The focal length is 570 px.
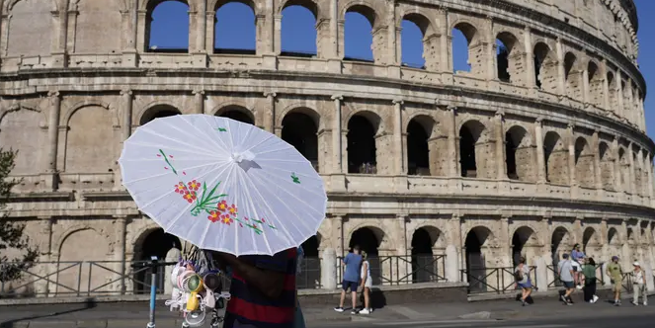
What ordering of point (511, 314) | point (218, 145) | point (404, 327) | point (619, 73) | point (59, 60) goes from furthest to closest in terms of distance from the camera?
point (619, 73) → point (59, 60) → point (511, 314) → point (404, 327) → point (218, 145)

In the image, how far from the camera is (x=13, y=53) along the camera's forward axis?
2138 cm

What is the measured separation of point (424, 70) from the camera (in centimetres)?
2368

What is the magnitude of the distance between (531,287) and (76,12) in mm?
18784

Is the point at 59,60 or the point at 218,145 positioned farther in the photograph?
the point at 59,60

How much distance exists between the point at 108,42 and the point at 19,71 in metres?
3.30

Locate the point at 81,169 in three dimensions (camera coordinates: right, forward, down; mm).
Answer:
(-8911, 20508, 198)

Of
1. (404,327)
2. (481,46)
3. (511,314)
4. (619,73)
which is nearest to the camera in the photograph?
(404,327)

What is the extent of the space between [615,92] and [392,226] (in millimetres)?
18928

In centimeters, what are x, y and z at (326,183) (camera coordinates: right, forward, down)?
(-4, 2148, 73)

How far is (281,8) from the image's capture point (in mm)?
22253

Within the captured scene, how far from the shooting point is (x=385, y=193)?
2146cm

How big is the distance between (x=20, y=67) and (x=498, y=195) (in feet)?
63.5

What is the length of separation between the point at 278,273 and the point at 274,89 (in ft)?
61.5

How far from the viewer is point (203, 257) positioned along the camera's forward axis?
133 inches

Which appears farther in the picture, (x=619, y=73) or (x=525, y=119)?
(x=619, y=73)

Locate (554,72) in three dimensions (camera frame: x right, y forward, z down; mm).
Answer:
(11092, 27744, -4459)

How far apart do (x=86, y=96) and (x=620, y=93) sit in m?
28.8

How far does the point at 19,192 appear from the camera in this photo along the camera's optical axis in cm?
2003

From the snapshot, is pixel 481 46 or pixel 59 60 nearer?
pixel 59 60

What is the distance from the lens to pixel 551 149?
2810 cm

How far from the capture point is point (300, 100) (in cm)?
2177

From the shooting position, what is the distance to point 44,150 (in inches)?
813
